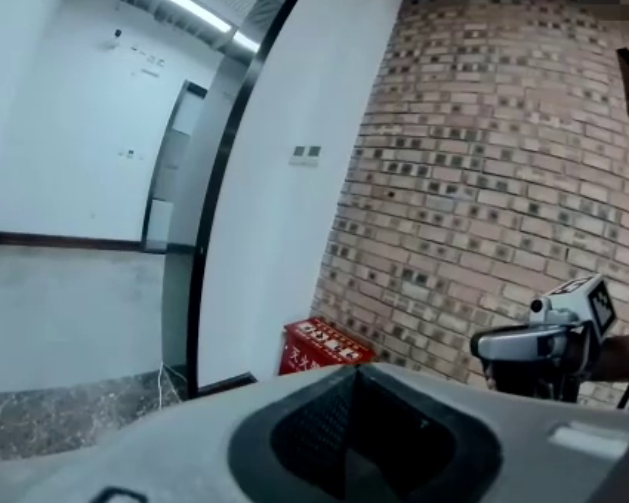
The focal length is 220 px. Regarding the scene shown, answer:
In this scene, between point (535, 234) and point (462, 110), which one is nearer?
point (535, 234)

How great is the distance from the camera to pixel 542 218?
51.4cm

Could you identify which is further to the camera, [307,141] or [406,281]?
[307,141]

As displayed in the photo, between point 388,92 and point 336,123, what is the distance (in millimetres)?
315

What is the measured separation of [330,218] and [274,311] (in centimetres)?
53.4

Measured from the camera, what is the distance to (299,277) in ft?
3.479

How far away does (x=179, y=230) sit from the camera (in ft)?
3.194

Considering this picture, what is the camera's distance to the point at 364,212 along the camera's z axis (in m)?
0.974

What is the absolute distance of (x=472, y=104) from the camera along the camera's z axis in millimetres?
673

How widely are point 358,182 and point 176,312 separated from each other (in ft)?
3.421

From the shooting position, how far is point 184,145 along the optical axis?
3236 mm

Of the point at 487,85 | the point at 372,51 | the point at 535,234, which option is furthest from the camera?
the point at 372,51

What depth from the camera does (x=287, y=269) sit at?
1045mm

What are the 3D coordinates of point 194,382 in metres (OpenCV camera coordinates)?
(-0.591, 0.610, 0.942)

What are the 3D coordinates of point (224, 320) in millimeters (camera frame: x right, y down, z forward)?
(-428, 316, 1013)

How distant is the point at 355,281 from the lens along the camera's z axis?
0.983m

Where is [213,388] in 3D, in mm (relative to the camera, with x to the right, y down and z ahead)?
(-544, 697, 1033)

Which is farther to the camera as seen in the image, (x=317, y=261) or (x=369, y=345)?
(x=317, y=261)

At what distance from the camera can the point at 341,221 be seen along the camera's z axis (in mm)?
1057

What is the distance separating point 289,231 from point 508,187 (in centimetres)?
91.8

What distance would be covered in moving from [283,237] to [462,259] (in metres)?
0.776

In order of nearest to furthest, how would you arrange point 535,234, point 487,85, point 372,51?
point 535,234 < point 487,85 < point 372,51

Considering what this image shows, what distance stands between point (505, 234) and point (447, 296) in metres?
0.311
